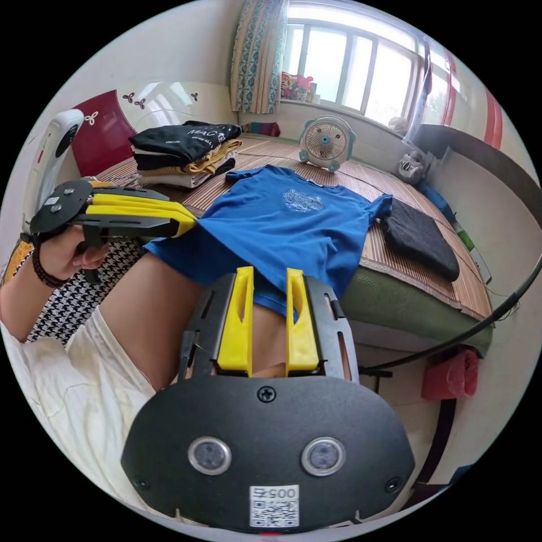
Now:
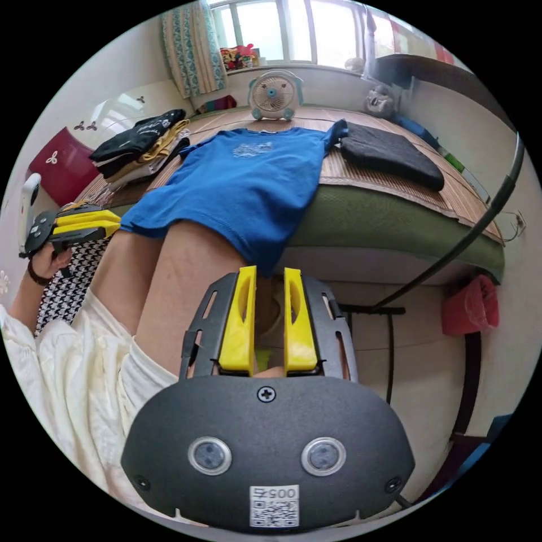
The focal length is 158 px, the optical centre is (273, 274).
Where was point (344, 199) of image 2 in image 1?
[379, 285]
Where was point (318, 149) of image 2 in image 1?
[363, 221]
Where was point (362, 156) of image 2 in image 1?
[402, 245]
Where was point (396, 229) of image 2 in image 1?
[410, 316]
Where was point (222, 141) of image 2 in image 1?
[271, 179]
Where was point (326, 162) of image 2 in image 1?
[368, 240]
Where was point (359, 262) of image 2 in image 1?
[365, 329]
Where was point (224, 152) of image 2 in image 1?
[274, 194]
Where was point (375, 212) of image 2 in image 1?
[399, 300]
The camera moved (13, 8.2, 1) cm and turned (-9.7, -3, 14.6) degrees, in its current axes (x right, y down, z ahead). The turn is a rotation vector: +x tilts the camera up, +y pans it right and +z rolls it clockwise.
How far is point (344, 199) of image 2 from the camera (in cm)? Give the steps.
In image 1: (379, 285)
Lens distortion: too large to triangulate
Depth by eye ≈ 36.2 cm
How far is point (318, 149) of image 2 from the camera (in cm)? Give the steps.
In image 1: (363, 221)
Lens distortion: too large to triangulate
Depth by eye ≈ 41.5 cm
